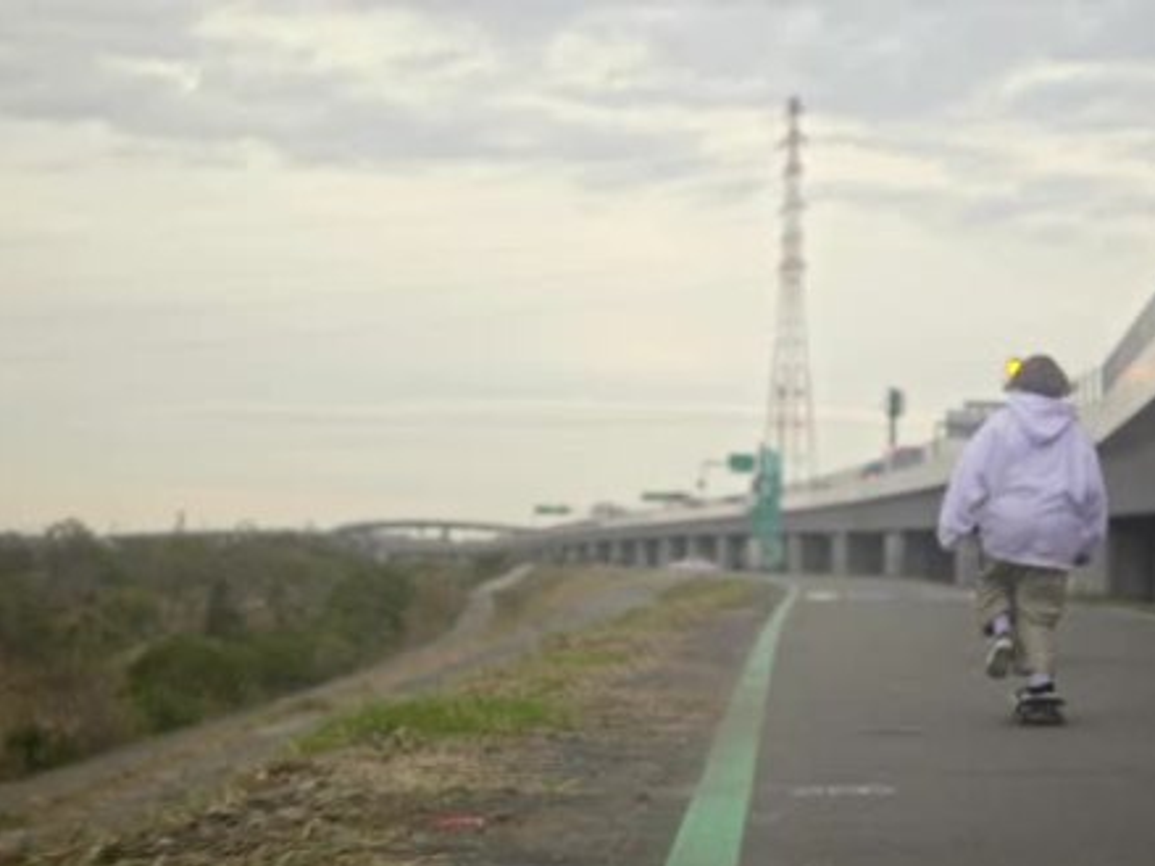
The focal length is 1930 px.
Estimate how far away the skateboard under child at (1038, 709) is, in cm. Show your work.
Edge pixels: (1012, 710), (1064, 712)
Actual span ≈ 25.5 cm
Apparent span = sqrt((1064 - 1012)^2 + (712 - 710)^2) = 52 px
Distance = focal length * actual span / apparent span = 1930 * 25.5 / 52 = 946.4 cm
